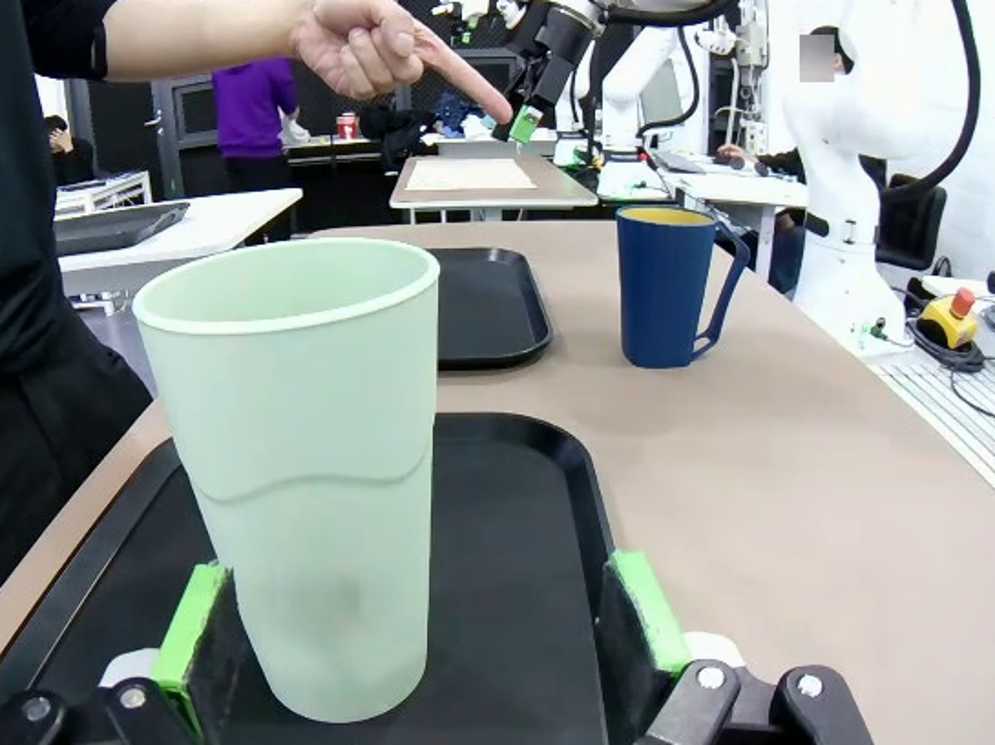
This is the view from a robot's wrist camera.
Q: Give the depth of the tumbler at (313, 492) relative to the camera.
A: Approximately 17.2 centimeters.
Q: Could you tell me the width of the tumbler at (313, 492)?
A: roughly 7.2 centimeters
